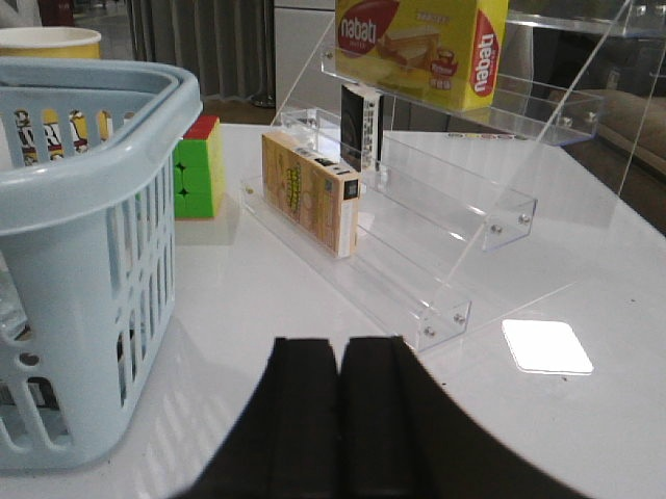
### Distance from point 184,76 to point 251,294, in mm?
Approx. 191 millimeters.

### Let me know the depth of point 251,294. Report lengths in mm.
Approx. 447 millimeters.

### From the viewpoint of this shot, is point 65,67 under 200 millimeters away?
Nope.

### the camera and point 241,396 more than 800 millimeters apart?
Nope.

### I'm checking: point 511,261 further than 200 millimeters from the camera?
Yep.

### Tell me how far into the scene point 636,470 sits, measured from the camera. Report lengths in mm.
Approx. 303 millimeters.

